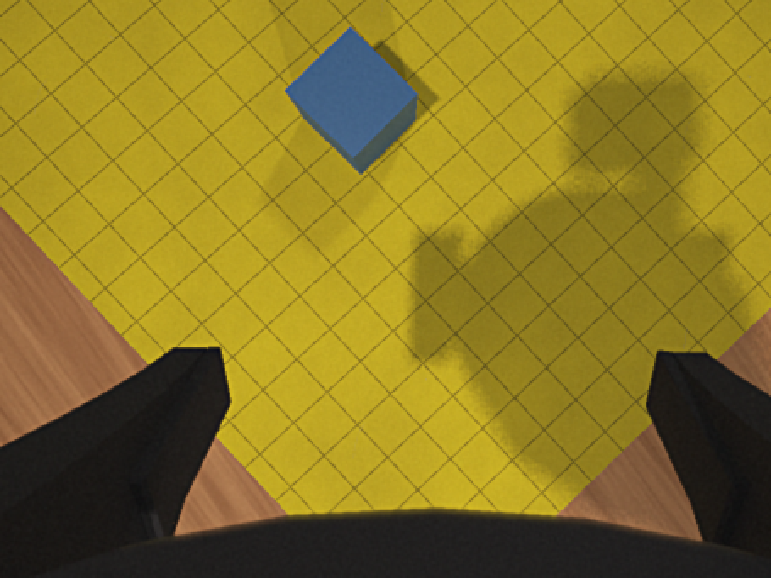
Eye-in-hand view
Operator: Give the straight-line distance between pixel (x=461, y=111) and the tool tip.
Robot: 0.17 m.
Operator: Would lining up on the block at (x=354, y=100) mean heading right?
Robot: No.
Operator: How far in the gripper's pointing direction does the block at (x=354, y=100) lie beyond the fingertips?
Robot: 0.13 m.
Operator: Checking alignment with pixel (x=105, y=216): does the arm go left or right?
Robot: Left.
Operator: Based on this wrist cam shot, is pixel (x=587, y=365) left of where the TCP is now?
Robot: No.
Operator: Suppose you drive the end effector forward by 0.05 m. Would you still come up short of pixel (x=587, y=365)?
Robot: Yes.
